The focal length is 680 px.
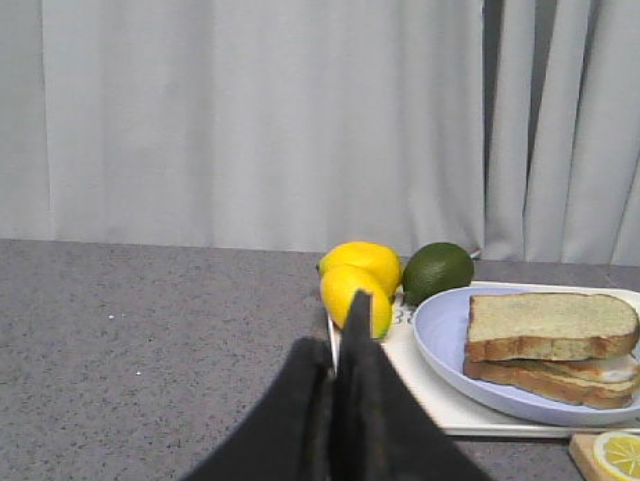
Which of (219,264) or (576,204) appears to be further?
(576,204)

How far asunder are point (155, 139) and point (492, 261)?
44.2cm

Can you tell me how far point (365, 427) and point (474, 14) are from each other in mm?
724

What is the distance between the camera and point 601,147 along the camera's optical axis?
82.3cm

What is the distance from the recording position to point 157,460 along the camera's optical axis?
47.8 cm

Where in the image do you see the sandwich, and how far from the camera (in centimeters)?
(552, 372), 56.2 centimeters

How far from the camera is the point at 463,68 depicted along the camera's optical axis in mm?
767

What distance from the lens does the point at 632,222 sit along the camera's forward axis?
86.9 centimetres

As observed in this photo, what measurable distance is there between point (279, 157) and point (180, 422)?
1.214 ft

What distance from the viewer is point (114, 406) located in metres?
0.530

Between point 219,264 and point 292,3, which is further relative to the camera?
point 219,264

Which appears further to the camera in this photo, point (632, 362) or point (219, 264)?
point (219, 264)

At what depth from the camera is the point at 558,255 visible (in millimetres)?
880

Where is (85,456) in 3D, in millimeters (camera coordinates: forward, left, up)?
(478, 161, -148)

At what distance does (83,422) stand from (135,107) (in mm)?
374

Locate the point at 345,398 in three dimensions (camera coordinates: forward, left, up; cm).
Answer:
(11.0, -0.4, -2.6)

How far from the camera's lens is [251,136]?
0.786 metres

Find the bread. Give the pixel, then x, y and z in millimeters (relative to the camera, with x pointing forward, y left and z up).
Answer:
(552,325), at (574, -198, -72)

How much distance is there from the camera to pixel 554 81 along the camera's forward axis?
2.584 feet
